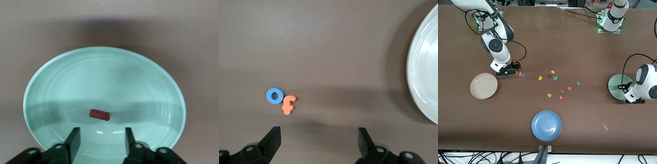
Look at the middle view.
For the next grasp on the beige plate near 424,65, shift left or shift right? -> Right.
How far is the beige plate near 424,65 from where the picture was taken? -> The depth is 19.1 cm.
If I want the jaws centered on the beige plate near 424,65 vertically in the wrist view, how far up or down do I go? -> Just 8.1 cm up.
